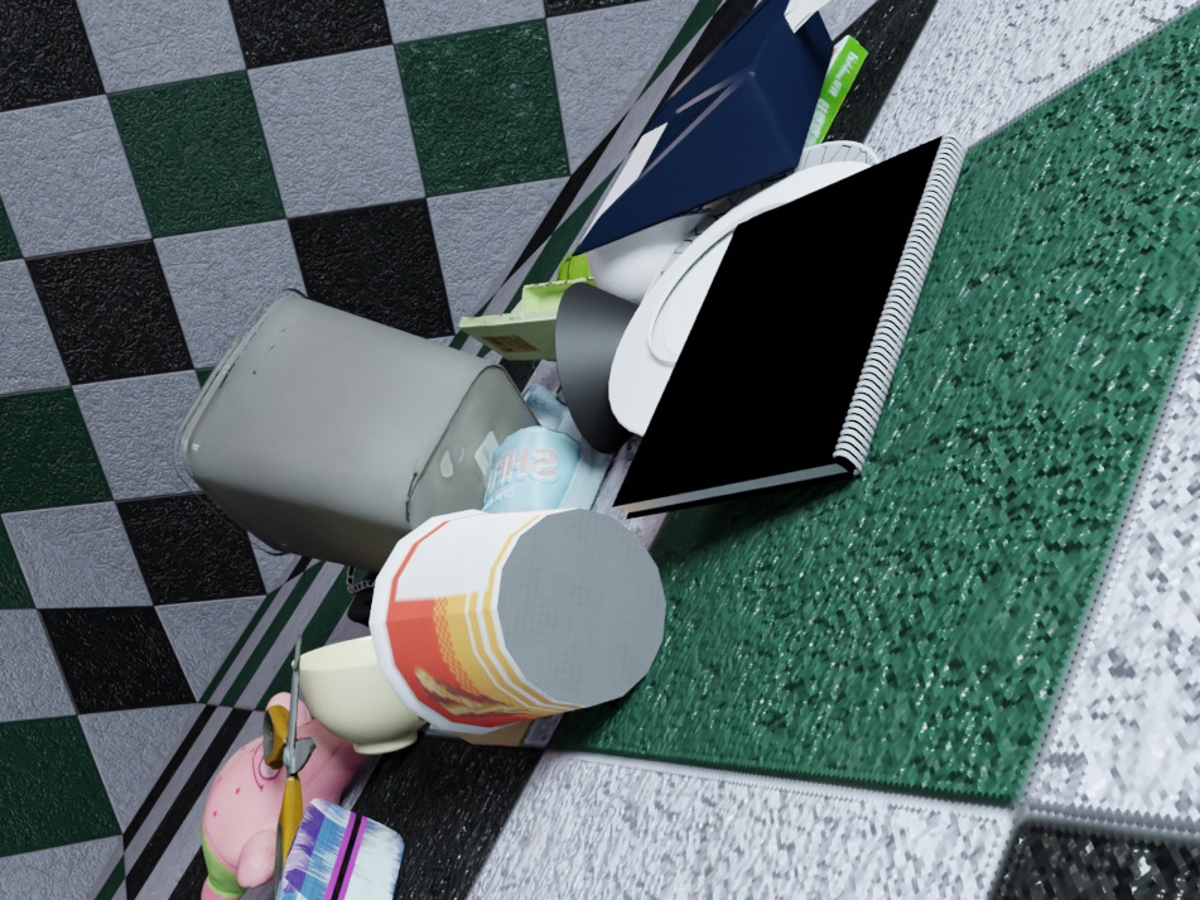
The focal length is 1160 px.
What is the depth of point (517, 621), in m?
0.54
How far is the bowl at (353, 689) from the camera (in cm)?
86.6
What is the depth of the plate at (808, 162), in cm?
72.4
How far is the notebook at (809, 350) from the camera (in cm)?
58.5
